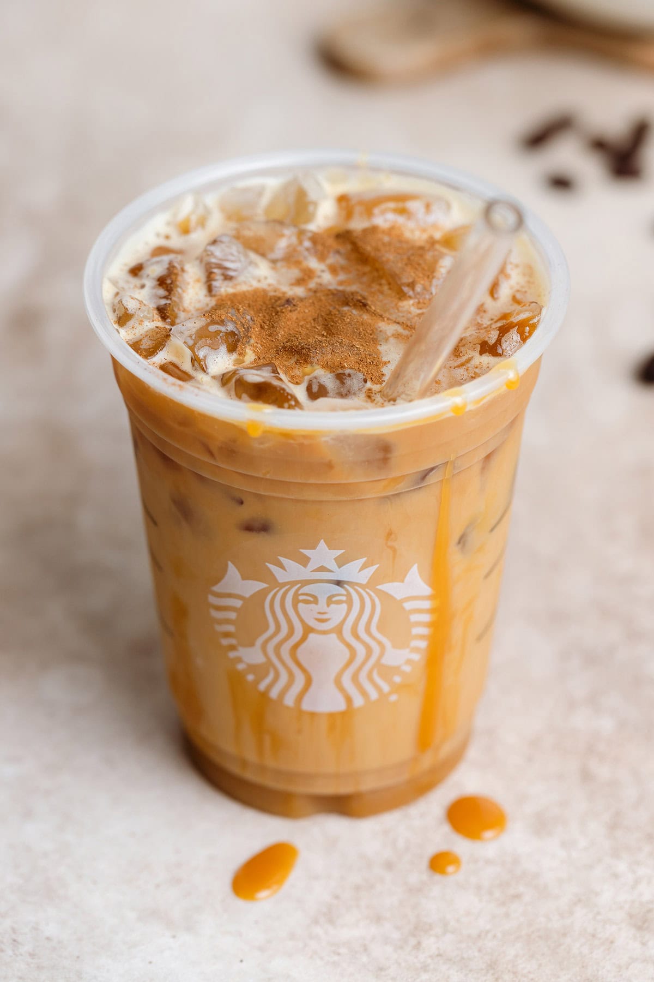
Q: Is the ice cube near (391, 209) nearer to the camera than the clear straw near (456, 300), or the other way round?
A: The clear straw, I think.
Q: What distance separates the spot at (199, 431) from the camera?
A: About 330 mm from the camera.
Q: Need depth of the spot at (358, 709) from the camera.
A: Its depth is about 371 mm.
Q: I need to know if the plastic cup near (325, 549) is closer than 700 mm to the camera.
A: Yep
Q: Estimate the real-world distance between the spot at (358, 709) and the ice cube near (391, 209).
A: It comes to 115 mm.
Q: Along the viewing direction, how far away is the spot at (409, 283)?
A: Close to 359 mm.
